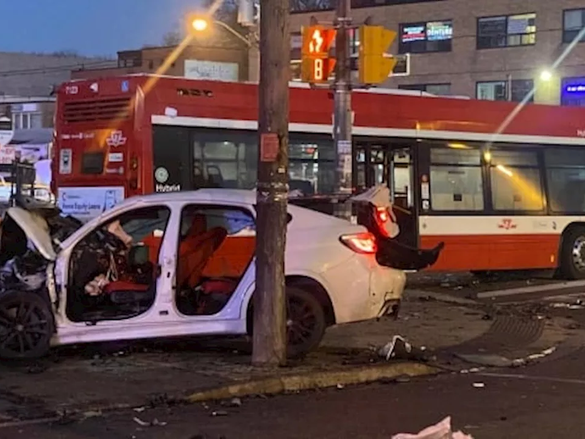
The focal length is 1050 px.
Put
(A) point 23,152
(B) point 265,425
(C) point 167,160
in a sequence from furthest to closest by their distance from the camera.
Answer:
(A) point 23,152, (C) point 167,160, (B) point 265,425

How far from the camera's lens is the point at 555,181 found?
802 inches

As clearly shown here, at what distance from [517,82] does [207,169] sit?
38.1 meters

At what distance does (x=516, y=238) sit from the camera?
1944cm

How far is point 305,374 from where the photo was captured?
941cm

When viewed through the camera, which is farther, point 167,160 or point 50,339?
point 167,160

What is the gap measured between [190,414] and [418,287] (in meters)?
11.4

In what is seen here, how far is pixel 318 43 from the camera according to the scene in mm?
14536

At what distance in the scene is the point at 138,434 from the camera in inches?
292

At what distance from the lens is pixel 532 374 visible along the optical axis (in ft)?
33.8

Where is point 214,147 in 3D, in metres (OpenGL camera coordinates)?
(-1.20, 1.10, -16.14)

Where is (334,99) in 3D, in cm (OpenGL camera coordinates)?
(61, 174, -1525)

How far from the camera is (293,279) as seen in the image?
1049 cm

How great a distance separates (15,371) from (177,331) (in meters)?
1.54

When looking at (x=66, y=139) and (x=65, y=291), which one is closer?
(x=65, y=291)

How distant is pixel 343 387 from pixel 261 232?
159cm

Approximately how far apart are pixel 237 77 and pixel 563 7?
23.8 m

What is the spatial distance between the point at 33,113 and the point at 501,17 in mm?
34043

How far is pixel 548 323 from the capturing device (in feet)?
47.1

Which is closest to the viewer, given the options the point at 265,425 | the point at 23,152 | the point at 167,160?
the point at 265,425

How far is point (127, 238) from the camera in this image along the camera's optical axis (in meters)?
10.7

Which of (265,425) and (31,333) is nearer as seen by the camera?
(265,425)

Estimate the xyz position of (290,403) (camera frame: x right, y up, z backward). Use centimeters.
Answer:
(-2, -151, -863)
